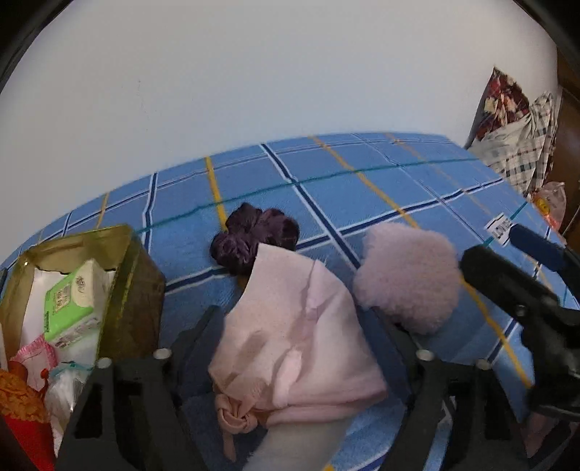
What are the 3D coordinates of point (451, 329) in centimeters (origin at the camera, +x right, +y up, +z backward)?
(11.4, -5.7, -12.2)

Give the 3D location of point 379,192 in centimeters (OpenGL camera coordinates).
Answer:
(9.4, 6.2, -22.1)

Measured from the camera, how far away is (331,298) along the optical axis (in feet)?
0.37

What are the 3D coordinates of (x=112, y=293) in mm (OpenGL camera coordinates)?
(-94, -23, -88)

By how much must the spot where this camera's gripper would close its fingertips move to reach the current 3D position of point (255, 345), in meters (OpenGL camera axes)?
(-0.018, -0.012, 0.028)

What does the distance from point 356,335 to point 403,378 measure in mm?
40

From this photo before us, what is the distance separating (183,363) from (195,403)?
0.06m

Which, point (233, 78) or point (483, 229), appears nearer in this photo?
point (483, 229)

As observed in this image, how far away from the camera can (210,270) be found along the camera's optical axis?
0.15m

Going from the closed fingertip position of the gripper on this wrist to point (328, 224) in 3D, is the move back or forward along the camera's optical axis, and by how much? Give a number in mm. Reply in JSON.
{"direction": "forward", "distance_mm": 53}

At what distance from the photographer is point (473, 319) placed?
12.5cm

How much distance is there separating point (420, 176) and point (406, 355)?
272 millimetres

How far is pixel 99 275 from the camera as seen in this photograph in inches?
4.79

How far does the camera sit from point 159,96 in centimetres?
19.5

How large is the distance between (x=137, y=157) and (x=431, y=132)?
0.63 m

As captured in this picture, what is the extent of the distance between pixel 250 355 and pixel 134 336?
7.1 cm

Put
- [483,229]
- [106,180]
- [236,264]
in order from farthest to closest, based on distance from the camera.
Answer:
[106,180] → [483,229] → [236,264]

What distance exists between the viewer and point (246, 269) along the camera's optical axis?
14.6 centimetres

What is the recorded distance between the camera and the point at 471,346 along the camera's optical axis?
0.364 ft

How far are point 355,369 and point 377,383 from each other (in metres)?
0.01

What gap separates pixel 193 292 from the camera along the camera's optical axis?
140 millimetres

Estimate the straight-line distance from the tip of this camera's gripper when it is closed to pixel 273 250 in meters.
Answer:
0.04

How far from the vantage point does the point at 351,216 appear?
0.19m

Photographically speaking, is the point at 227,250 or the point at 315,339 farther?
the point at 227,250

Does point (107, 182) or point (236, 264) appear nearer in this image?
point (236, 264)

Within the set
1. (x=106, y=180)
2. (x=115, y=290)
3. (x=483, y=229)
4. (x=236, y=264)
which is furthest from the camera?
(x=106, y=180)

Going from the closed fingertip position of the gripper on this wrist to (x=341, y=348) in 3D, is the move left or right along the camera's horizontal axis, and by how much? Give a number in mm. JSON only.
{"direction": "right", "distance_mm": 24}
